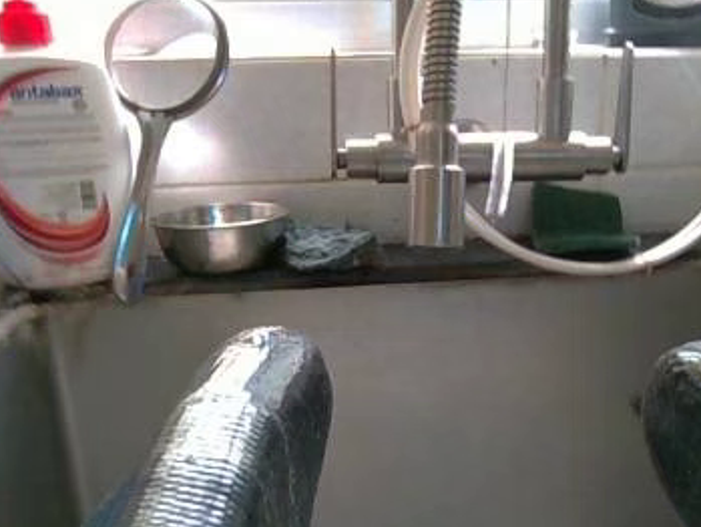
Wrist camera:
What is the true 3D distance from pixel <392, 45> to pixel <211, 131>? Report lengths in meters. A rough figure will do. About 0.13m apart.
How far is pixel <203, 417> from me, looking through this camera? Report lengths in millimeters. Around 72mm.
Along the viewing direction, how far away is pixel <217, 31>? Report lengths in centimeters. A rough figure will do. Maybe 51cm.
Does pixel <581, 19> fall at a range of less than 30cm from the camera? No
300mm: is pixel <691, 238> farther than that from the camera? Yes
